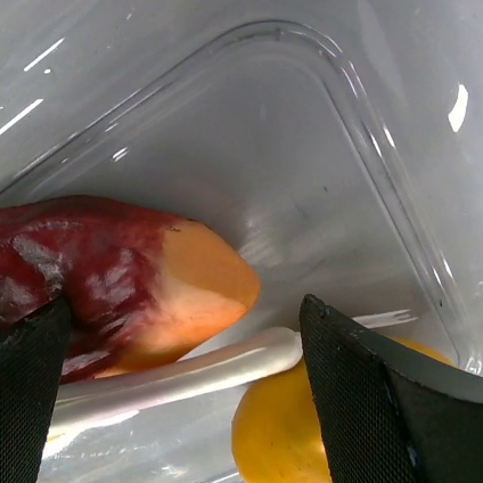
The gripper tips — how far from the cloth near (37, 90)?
I don't see any cloth in this image.
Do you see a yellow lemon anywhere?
yes
